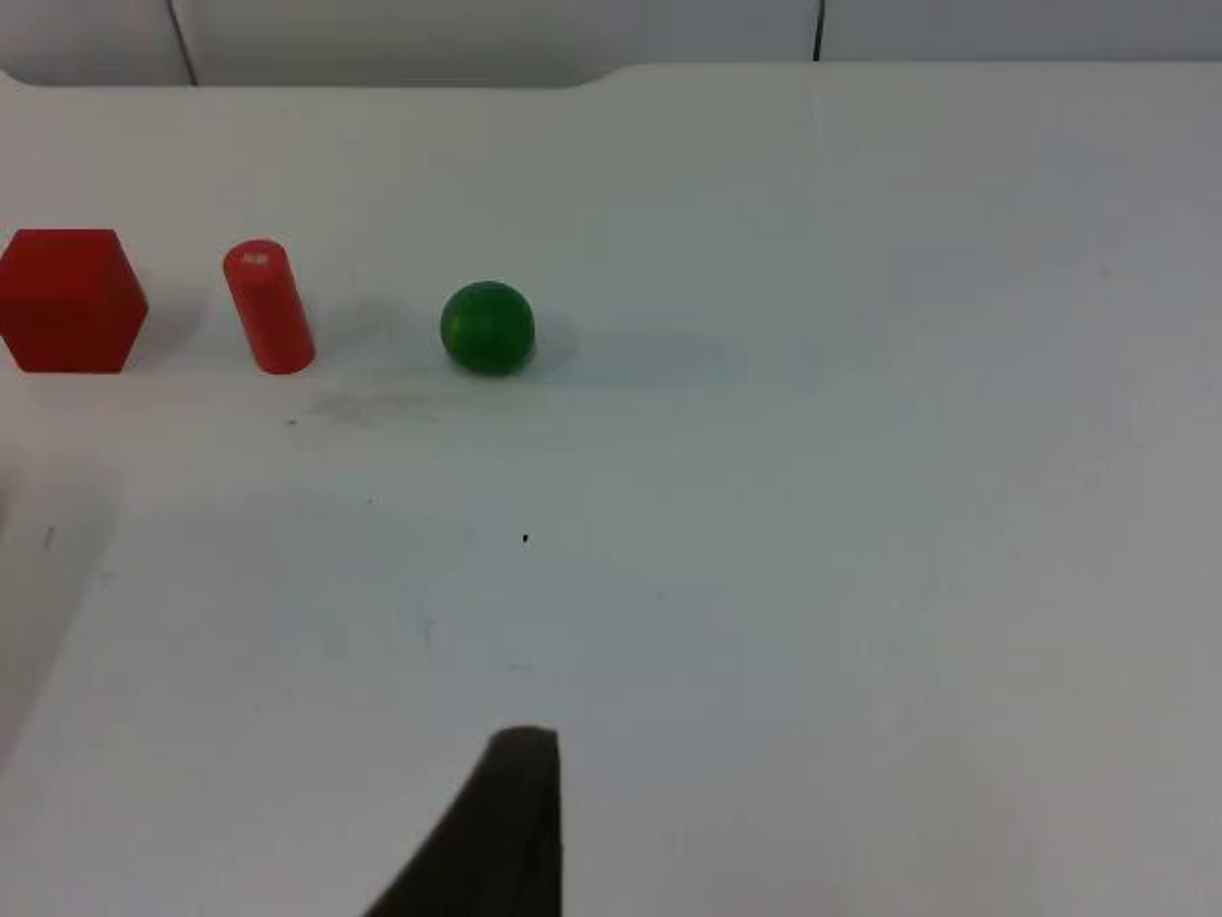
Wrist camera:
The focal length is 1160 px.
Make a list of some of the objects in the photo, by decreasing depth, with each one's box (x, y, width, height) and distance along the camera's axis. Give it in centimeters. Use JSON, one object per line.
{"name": "green ball", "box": [439, 281, 96, 93], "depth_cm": 53.6}
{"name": "red cube", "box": [0, 229, 147, 144], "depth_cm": 53.2}
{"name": "red cylinder", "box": [223, 239, 92, 135], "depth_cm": 52.1}

